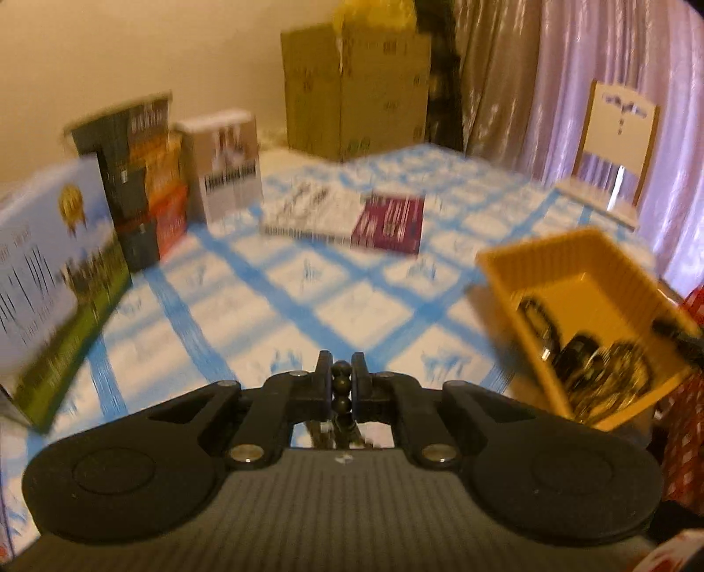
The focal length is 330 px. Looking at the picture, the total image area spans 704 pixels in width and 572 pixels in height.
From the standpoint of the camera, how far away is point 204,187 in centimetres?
51.8

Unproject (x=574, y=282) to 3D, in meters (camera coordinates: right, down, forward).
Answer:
(0.326, 0.005, 0.379)

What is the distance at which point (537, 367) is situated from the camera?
9.65 inches

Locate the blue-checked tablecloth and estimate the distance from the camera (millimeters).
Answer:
[247,308], 379 millimeters

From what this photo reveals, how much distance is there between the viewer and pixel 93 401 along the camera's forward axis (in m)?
0.25

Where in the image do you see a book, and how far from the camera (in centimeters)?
(348, 215), 53.6 centimeters

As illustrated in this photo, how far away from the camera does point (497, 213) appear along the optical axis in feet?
2.04

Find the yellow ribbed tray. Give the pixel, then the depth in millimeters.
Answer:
[572,259], 375 millimeters

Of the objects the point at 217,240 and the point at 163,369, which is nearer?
the point at 163,369

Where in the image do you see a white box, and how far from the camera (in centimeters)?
(229, 167), 53.7 centimeters

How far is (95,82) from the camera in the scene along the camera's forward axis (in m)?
0.64

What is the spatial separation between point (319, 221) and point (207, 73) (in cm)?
83.1

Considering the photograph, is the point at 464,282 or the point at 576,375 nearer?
the point at 576,375

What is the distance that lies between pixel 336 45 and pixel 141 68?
62.6cm

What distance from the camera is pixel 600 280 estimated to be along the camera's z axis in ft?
1.17

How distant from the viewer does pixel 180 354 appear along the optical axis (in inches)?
12.41

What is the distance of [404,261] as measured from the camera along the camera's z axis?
464 mm

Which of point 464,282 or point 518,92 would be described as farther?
point 518,92

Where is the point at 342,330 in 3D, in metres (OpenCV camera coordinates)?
(0.000, 0.056, 0.353)

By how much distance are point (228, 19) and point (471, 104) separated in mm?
1386

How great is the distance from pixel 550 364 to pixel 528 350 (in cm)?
5.0

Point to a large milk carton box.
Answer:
(57, 264)
